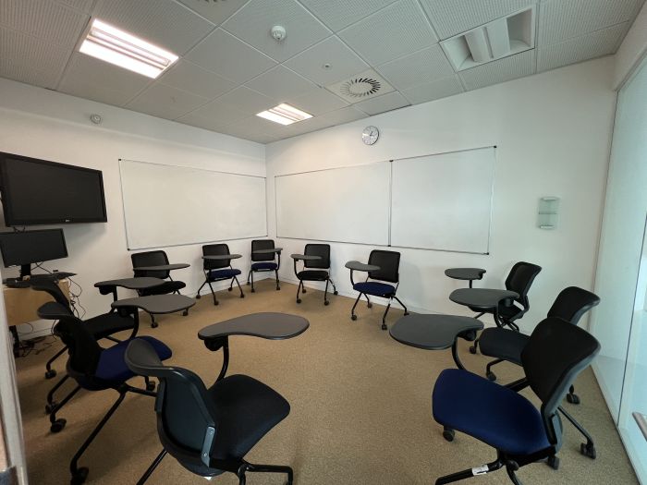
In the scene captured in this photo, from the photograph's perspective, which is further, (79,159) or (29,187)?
(79,159)

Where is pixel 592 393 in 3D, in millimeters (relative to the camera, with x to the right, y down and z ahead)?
(2266, 1272, 2223)

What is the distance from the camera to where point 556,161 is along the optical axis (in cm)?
279

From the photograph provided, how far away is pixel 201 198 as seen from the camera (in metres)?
4.68

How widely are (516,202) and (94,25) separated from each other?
173 inches

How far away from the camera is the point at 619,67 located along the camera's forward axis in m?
2.33

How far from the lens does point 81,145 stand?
3.37 m

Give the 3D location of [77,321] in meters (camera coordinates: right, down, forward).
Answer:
(-1.41, 0.45, 1.50)

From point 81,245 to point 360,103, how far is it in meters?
4.14

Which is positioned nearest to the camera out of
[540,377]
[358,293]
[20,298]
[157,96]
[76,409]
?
[540,377]

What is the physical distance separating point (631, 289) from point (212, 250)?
5078mm

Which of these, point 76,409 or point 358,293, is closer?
point 76,409

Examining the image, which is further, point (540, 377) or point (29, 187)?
point (29, 187)

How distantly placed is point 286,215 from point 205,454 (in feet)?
15.1

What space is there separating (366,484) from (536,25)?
3.55m

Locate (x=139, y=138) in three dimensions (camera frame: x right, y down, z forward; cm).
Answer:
(-271, -154, 388)

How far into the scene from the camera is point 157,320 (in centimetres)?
370

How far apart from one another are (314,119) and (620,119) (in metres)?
3.47

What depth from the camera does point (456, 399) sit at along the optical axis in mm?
1429

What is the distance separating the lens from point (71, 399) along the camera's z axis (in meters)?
2.18

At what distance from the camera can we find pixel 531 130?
290 centimetres

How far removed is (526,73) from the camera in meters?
2.83

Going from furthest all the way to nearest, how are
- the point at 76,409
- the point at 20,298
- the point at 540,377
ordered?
1. the point at 20,298
2. the point at 76,409
3. the point at 540,377
